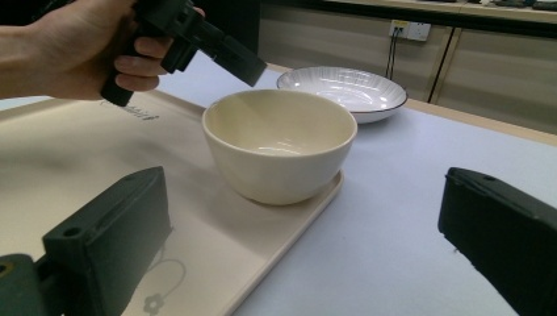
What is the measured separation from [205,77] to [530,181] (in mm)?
470

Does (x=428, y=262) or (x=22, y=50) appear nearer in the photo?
(x=428, y=262)

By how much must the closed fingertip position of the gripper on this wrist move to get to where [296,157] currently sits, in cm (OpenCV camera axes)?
(0.3, -0.7, 7.6)

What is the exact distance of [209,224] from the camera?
216mm

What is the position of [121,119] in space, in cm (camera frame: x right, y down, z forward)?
(-19.4, -4.8, 35.2)

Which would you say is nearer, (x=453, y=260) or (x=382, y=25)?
(x=453, y=260)

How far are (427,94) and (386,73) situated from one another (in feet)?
0.74

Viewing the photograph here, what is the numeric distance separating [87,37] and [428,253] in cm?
30.5

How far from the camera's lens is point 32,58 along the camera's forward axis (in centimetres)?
22.3

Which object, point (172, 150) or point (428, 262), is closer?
point (428, 262)

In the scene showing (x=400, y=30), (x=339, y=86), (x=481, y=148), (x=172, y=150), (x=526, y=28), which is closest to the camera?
(x=172, y=150)

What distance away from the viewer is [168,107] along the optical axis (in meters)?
0.38

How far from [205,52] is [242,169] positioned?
0.323ft

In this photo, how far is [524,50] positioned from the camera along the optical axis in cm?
114.6

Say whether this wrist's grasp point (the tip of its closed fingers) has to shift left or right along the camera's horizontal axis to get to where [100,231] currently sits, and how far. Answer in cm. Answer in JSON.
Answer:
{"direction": "left", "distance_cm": 4.5}

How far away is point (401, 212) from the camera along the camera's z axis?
0.24 m

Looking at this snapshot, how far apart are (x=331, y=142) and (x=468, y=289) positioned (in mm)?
145

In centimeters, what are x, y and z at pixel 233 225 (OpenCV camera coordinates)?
(-3.4, 5.1, 21.5)

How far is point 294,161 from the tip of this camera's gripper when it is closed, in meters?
0.08

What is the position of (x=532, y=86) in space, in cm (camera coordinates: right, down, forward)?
(105.2, -29.4, 117.1)

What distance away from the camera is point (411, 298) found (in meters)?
0.17

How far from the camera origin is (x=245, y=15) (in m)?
1.41

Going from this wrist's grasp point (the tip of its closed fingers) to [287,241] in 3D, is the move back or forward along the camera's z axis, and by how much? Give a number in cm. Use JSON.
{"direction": "forward", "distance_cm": 8.0}

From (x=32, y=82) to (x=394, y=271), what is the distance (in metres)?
0.32

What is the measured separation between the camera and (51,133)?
31.9cm

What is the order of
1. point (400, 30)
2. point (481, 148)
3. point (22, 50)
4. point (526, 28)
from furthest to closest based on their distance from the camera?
point (400, 30) > point (526, 28) > point (481, 148) > point (22, 50)

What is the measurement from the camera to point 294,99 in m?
0.28
